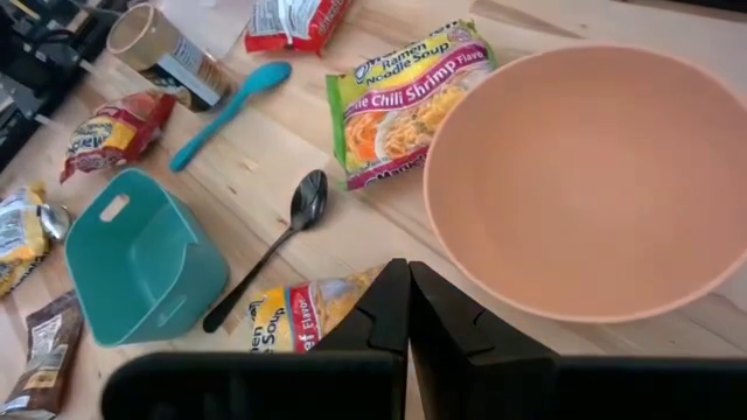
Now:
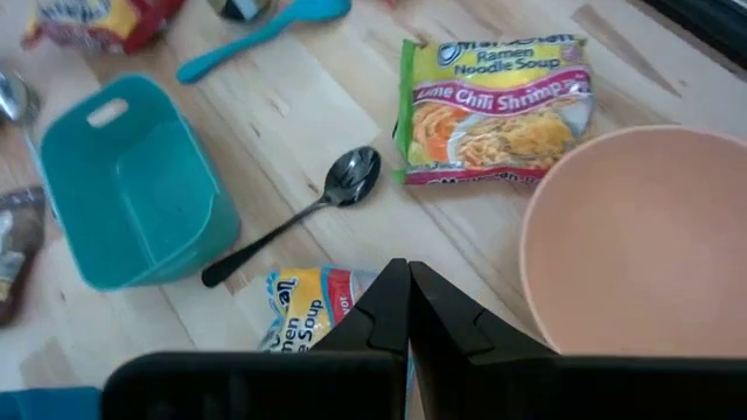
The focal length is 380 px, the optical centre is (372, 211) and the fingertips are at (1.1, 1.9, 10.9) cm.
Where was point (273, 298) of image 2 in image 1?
[249, 318]
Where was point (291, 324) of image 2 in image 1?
[256, 333]
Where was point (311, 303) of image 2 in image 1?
[275, 311]
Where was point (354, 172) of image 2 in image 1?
[305, 193]
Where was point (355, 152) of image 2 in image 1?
[307, 177]
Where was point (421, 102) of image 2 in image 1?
[348, 118]
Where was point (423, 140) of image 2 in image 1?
[354, 148]
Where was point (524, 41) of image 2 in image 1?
[418, 40]
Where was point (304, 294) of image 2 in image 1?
[269, 306]
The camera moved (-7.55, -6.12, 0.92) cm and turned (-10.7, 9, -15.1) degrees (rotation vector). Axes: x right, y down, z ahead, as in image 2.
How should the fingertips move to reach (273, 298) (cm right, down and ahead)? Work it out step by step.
Match in image 1: (249, 318)
Lens distortion: small
With the camera's turn undone = (249, 318) rotated by (10.7, -9, 15.1) degrees = (168, 205)
Parallax in x = 168 − 273 = -105 px
Pixels from centre = 168 − 372 = -204 px
Depth = (focal length × move right − pixels from centre × move ahead) / parallax = (380 × (-7.55) − (-204) × 0.92) / (-105) = (-2869 − (-187.68)) / (-105) = -2681.32 / (-105) = 25.5 cm
Right of the camera = (x − centre x) × depth / focal length = (273 − 372) × 25.5 / 380 = -6.6 cm
Down from the camera = (y − centre y) × depth / focal length = (298 − 211) × 25.5 / 380 = 5.8 cm
Offset = (right, down, depth) − fingertips = (-6.6, 5.8, 25.5) − (1.1, 1.9, 10.9) = (-7.7, 3.9, 14.6) cm
Between the fingers? no
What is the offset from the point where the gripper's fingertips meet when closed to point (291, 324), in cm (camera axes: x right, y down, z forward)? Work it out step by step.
Match in image 1: (256, 333)
Lens distortion: small
With the camera's turn undone = (256, 333) rotated by (10.7, -9, 15.1) degrees = (173, 222)
Parallax in x = 173 − 291 = -118 px
Pixels from centre = 173 − 372 = -199 px
Depth = (focal length × move right − pixels from centre × move ahead) / parallax = (380 × (-7.55) − (-199) × 0.92) / (-118) = (-2869 − (-183.08)) / (-118) = -2685.92 / (-118) = 22.8 cm
Right of the camera = (x − centre x) × depth / focal length = (291 − 372) × 22.8 / 380 = -4.9 cm
Down from the camera = (y − centre y) × depth / focal length = (324 − 211) × 22.8 / 380 = 6.8 cm
Offset = (right, down, depth) − fingertips = (-4.9, 6.8, 22.8) − (1.1, 1.9, 10.9) = (-6.0, 4.9, 11.9) cm
Between the fingers? no
